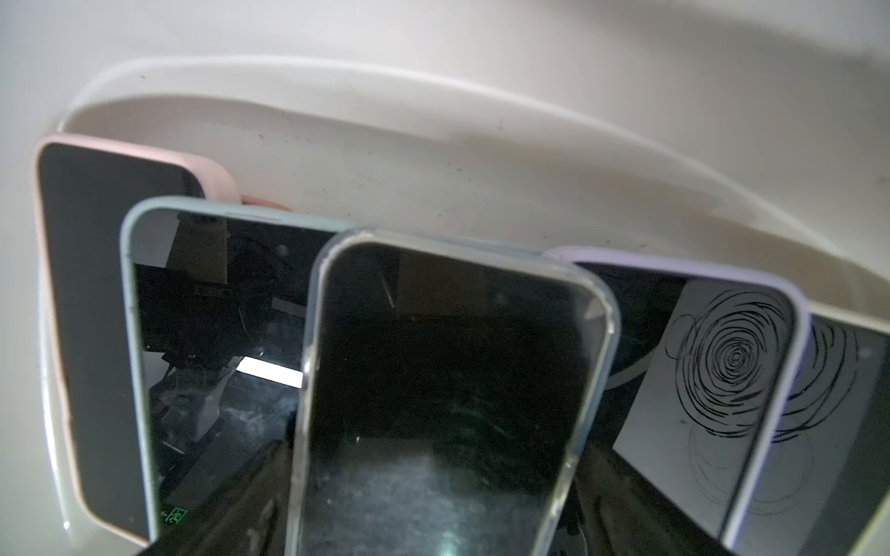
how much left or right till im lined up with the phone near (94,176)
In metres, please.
0.108 m left

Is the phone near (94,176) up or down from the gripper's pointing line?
up

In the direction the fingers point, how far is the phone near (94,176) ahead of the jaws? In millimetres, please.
roughly 37 mm

